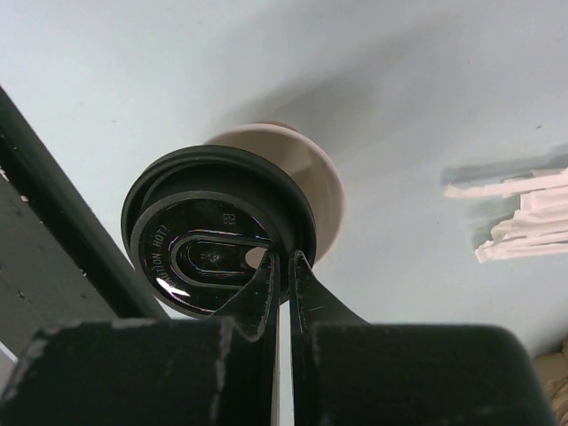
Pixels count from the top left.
I want to know how far point <528, 174> is from the camera.
It's 265 millimeters away.
ok so point <440, 73> and point <49, 289>, which one is further away from the camera in this shot
Point <49, 289> is the more distant one.
Please estimate how far point <263, 170> lies from point <528, 174>.
That's roughly 231 millimeters.
From where this photo was taken, how far away is point <238, 212>?
It's roughly 143 millimeters from the lens.
Determine whether point <263, 170> is positioned at a distance of less than 260 millimeters from the camera.
yes
